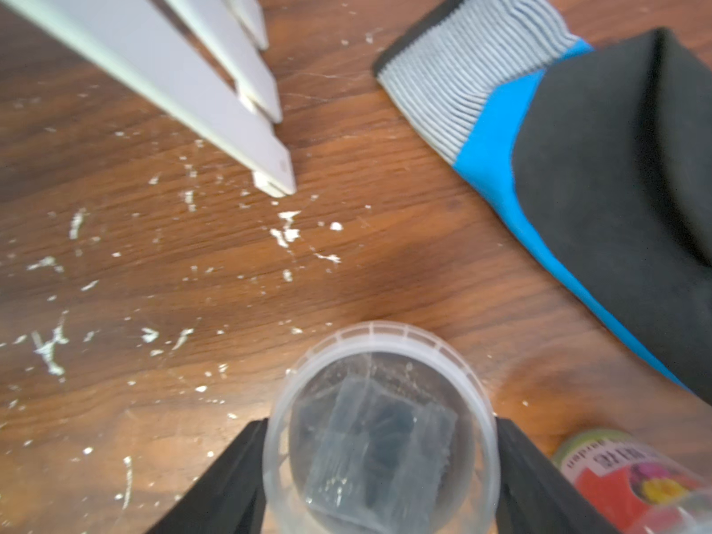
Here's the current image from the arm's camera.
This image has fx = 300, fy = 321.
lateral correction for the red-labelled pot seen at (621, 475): right
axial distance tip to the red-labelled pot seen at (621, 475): 9 millimeters
